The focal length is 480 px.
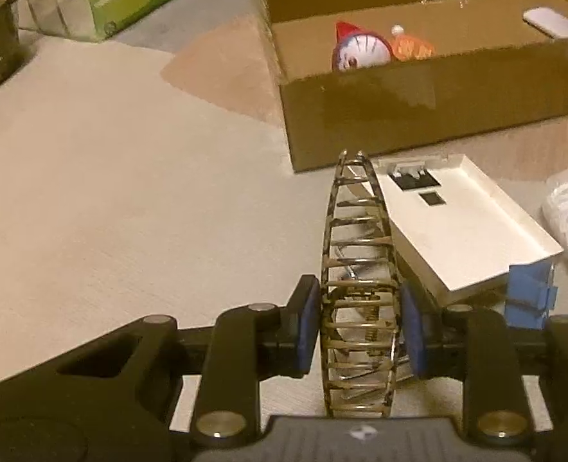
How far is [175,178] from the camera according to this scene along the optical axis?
0.985ft

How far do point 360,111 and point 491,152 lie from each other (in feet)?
0.294

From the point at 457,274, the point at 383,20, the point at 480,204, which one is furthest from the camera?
the point at 383,20

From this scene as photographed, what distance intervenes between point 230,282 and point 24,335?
0.124 m

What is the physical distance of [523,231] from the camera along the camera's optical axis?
227mm

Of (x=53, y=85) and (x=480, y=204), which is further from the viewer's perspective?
(x=53, y=85)

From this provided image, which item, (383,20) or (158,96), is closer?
(158,96)

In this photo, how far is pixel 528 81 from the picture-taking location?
10.02 inches

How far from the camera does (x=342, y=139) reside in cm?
27.1

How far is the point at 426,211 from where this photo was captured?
0.738 ft

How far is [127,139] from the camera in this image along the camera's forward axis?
336 millimetres

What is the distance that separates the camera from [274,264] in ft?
0.811

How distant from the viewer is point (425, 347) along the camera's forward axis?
97 mm

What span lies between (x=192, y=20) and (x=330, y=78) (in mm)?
282

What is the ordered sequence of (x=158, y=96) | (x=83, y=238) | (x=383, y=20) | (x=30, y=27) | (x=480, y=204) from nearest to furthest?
(x=480, y=204)
(x=83, y=238)
(x=158, y=96)
(x=383, y=20)
(x=30, y=27)

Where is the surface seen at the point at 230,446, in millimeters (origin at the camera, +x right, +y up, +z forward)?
(-8, -30, 63)

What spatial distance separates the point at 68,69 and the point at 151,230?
26.7 centimetres

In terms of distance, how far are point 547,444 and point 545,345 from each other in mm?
40

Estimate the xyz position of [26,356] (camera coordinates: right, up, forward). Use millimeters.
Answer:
(-141, -71, 227)

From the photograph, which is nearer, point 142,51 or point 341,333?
point 341,333

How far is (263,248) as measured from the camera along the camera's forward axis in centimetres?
25.5

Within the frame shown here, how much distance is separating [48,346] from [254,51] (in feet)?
0.940

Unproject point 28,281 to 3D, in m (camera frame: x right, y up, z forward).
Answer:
(-0.156, -0.034, 0.262)
